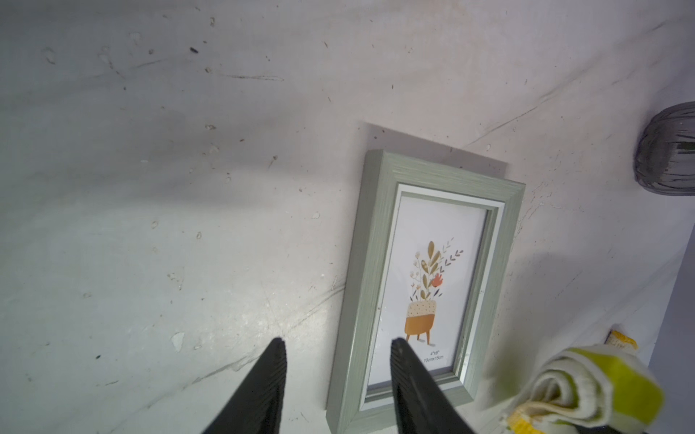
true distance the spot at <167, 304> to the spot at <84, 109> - 99 mm
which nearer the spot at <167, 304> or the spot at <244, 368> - the spot at <167, 304>
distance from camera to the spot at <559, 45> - 214 mm
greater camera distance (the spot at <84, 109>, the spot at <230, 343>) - the spot at <230, 343>
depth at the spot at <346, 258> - 174 mm
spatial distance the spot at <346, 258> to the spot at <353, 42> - 131 mm
